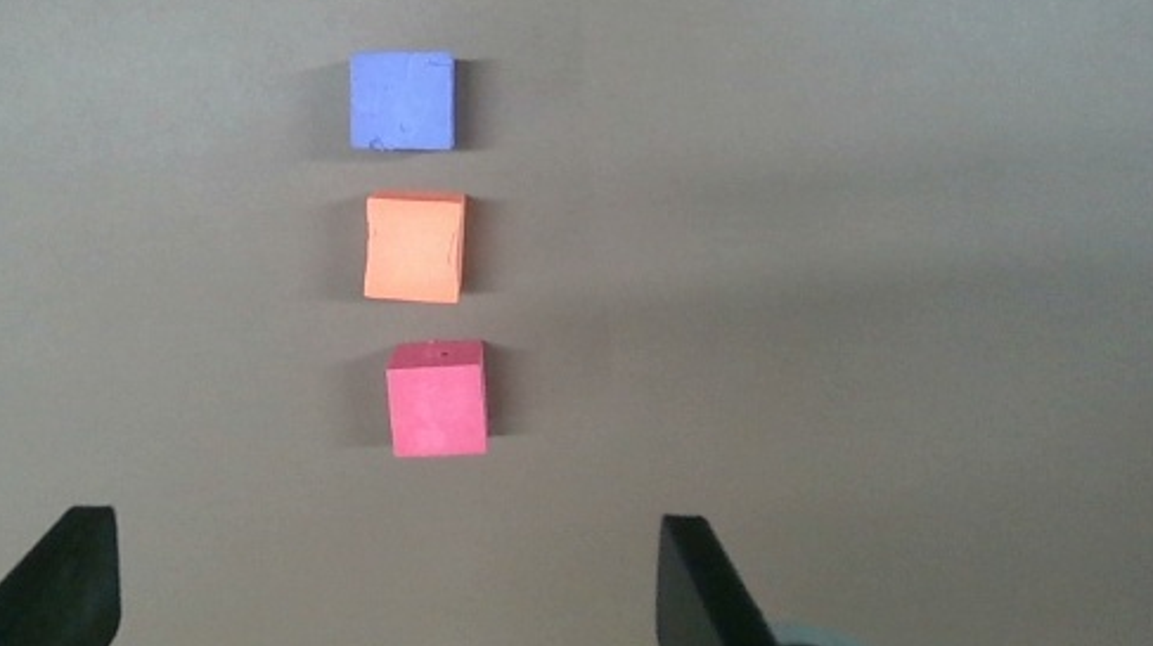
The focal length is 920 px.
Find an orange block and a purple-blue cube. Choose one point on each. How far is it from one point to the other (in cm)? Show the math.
Orange block: at (417, 233), depth ≈ 56.5 cm
Purple-blue cube: at (401, 91), depth ≈ 55.8 cm
Gap in the image plane ≈ 8.7 cm
Depth gap = 56.5 − 55.8 = 0.7 cm
Total distance = √(gap in the image plane² + depth gap²) = √(8.7² + 0.7²) = 8.7 cm
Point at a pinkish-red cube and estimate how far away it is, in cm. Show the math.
Position in the image: (436, 393)
Opposite edges: (433, 341), (439, 454)
Size in the image = √((439 − 433)² + (454 − 341)²) = 113 px
Physical size ≈ 7.5 cm
Distance from the camera = focal length × physical size / size in the image = 920 × 7.5 / 113 = 61.1 cm
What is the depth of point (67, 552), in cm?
13.3
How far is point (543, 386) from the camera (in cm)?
63.7
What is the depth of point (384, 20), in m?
0.611
